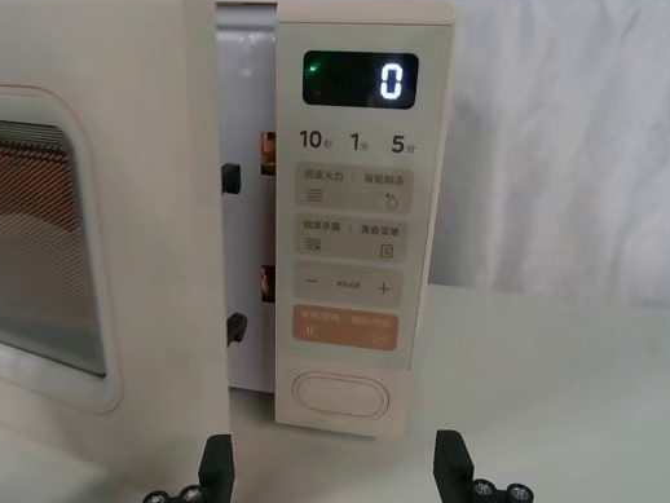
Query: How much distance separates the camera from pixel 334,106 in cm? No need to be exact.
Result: I'd estimate 24 centimetres.
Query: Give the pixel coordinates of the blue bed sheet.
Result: I can't tell, because I don't see any blue bed sheet.
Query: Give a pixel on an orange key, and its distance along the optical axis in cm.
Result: 343,326, 28 centimetres
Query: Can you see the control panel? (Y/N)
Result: Y
